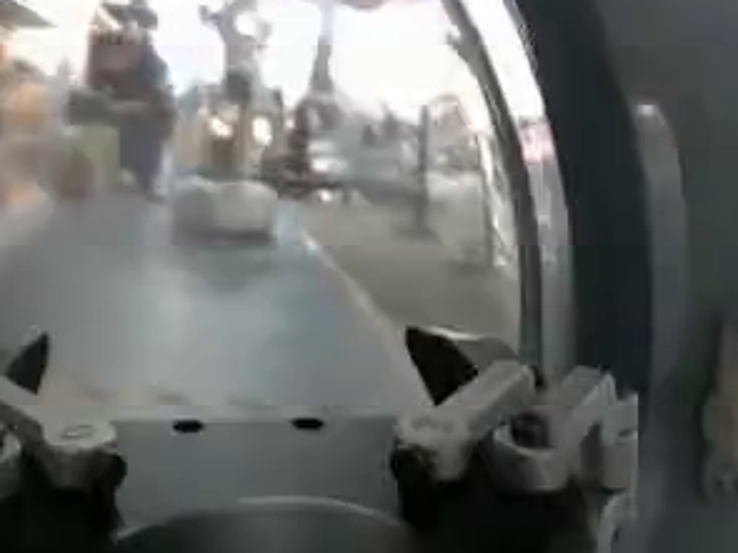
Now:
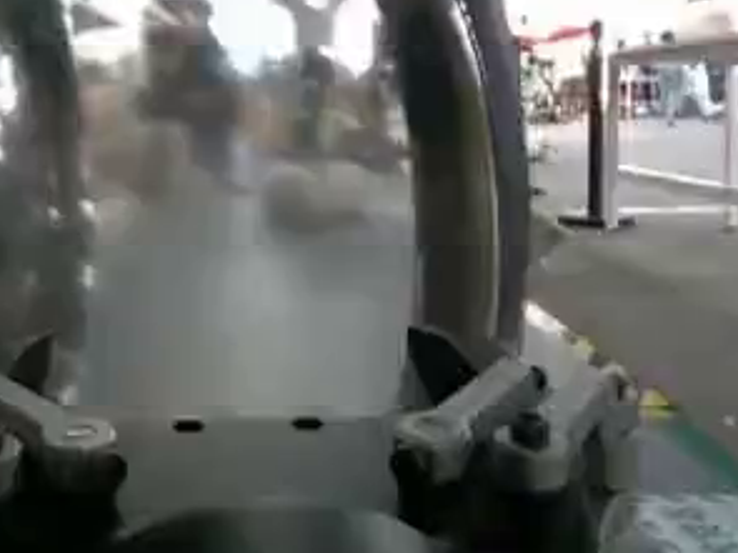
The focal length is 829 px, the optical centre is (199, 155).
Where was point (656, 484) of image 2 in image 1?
hidden
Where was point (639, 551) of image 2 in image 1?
hidden
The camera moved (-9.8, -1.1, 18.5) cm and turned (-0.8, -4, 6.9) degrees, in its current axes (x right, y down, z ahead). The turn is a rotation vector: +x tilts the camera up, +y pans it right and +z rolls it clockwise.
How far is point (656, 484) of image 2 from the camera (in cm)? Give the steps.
Same point in image 1: hidden, so can't triangulate
Estimated depth ~ 127.6 cm
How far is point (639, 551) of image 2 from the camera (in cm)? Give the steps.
Same point in image 1: hidden, so can't triangulate
Estimated depth ~ 108.6 cm
